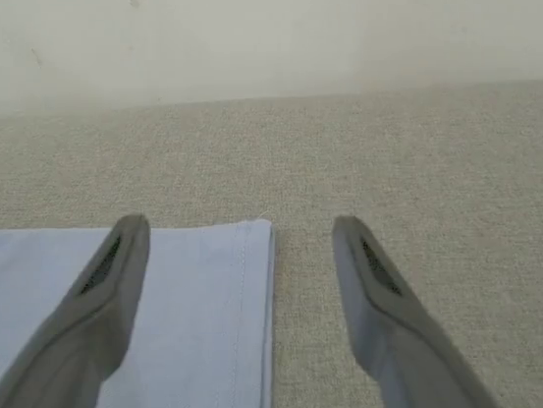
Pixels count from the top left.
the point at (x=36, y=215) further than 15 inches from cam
no
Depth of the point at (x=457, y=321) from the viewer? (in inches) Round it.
about 9 inches
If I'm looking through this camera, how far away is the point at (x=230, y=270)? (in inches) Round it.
about 10 inches
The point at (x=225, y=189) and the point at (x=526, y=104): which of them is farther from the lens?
the point at (x=526, y=104)
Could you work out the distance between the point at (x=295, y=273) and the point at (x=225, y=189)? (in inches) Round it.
about 3 inches
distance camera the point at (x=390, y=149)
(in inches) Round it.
about 13 inches
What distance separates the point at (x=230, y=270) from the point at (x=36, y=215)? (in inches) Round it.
about 5 inches
